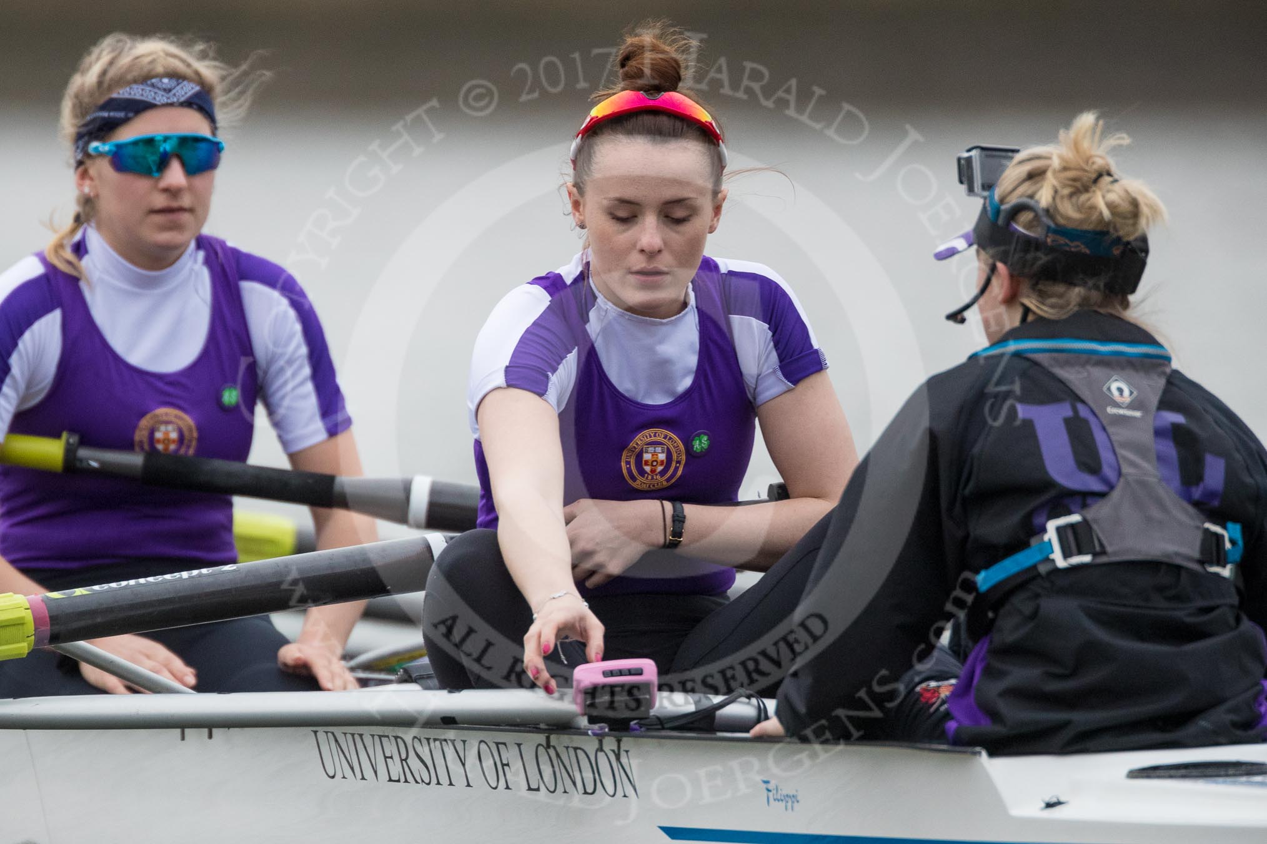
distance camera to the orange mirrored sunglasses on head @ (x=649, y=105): 6.6 feet
